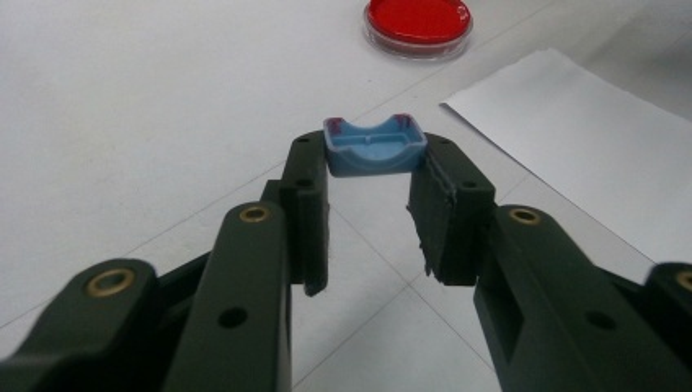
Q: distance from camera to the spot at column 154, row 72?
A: Looks like 9 inches.
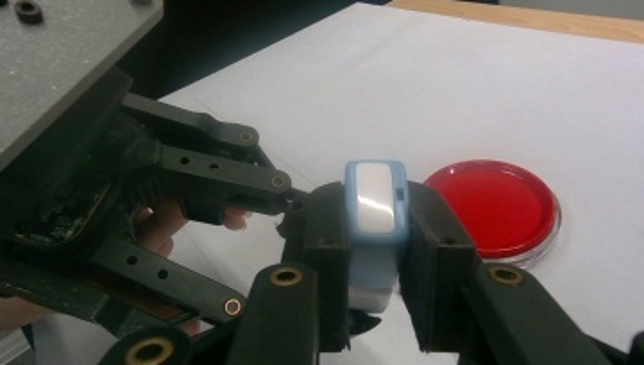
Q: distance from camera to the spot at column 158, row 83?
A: Looks like 20 inches.
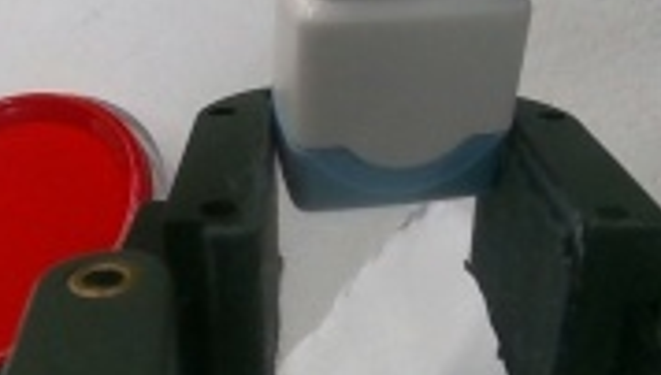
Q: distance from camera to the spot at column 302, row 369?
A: Looks like 6 inches.
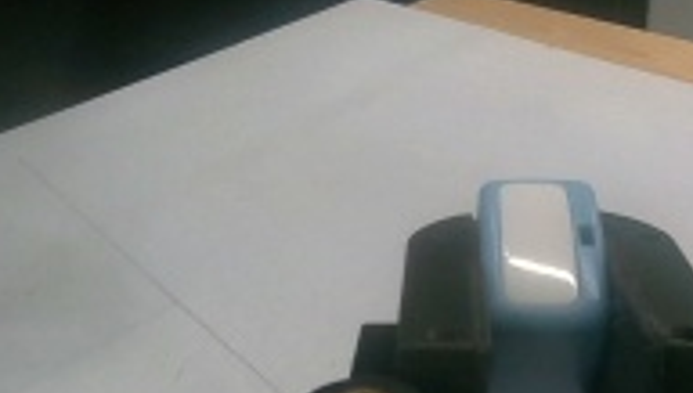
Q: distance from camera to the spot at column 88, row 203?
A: Looks like 17 inches.
